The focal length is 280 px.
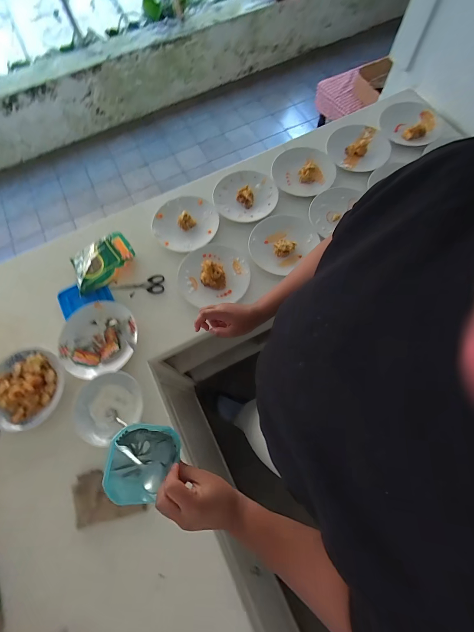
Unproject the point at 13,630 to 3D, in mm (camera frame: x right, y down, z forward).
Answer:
(-436, 614, 543)

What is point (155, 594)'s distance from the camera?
634 mm

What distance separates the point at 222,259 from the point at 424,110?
0.867m

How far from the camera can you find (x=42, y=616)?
54.9cm

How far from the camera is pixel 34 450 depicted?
65.9cm

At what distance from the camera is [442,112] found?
930mm

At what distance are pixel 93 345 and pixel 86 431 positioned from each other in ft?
0.712

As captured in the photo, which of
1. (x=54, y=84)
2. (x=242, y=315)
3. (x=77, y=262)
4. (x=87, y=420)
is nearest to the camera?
(x=242, y=315)

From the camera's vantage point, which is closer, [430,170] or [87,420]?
[430,170]

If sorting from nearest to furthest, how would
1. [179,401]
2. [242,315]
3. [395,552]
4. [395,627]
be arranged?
[395,627], [395,552], [242,315], [179,401]

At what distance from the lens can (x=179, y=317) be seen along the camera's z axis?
0.765 metres

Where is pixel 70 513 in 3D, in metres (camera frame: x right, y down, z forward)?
(-0.373, 0.443, 0.624)

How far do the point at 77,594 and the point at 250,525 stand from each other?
1.624ft

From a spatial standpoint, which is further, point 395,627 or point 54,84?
point 54,84

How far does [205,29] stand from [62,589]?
3.062 meters

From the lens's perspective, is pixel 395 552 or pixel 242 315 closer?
pixel 395 552

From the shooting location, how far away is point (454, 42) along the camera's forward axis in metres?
0.737

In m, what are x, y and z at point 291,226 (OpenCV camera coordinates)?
(0.166, -0.270, 0.838)

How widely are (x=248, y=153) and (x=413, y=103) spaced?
1.337 meters

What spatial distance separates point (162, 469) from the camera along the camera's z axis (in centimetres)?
43.5

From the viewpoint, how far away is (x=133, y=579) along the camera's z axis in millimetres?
630

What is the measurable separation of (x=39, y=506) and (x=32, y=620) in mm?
192

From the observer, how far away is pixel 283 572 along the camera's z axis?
36.2cm
